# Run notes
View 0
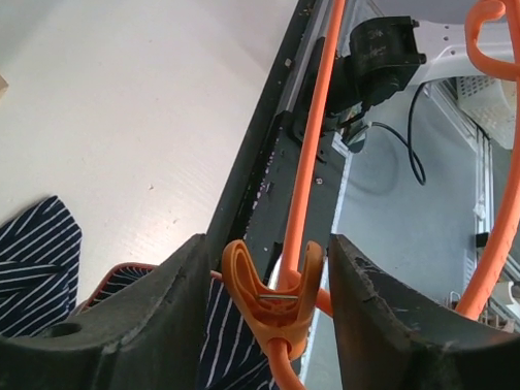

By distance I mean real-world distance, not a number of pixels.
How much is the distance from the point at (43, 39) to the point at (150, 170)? roughly 14.2 cm
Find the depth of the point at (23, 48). roughly 36.5 cm
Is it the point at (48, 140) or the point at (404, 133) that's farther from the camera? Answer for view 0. the point at (404, 133)
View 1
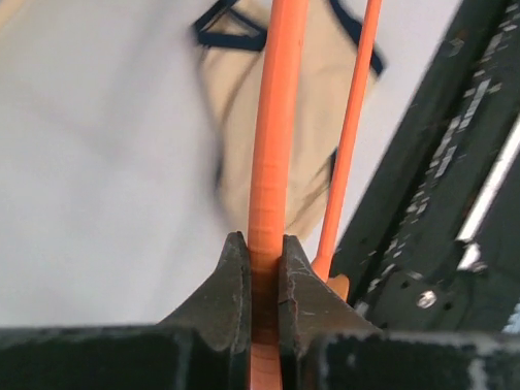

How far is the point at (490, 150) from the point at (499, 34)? roughly 10.2 cm
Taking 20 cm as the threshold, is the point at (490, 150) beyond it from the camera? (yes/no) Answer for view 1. yes
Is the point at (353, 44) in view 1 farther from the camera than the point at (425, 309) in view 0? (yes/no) yes
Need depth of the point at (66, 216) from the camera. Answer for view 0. roughly 35.0 cm
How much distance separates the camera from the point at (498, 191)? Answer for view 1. roughly 37.5 cm
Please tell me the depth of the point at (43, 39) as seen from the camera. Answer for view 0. roughly 37.8 cm
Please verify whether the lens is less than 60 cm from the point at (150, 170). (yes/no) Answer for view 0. yes
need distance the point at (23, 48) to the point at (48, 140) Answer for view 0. roughly 8.0 cm
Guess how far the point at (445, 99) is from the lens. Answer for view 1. roughly 38.9 cm
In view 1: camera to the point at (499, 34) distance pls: roughly 37.6 cm
